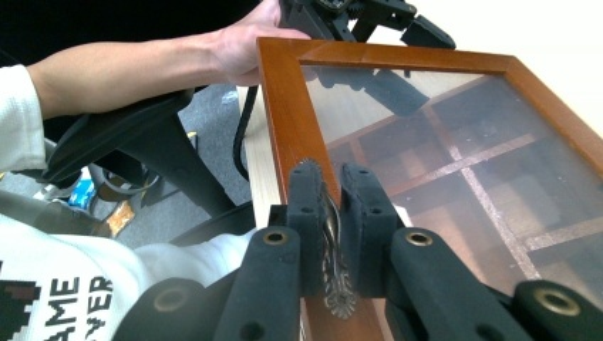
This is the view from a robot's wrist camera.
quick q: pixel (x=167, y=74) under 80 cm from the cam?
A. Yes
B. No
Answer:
A.
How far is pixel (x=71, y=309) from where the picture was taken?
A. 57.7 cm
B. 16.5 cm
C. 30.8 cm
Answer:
C.
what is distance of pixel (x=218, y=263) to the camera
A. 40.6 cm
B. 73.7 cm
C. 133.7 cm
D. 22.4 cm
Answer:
A.
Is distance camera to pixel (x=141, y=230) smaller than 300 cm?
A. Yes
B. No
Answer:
A.
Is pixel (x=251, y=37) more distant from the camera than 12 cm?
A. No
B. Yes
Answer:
B.
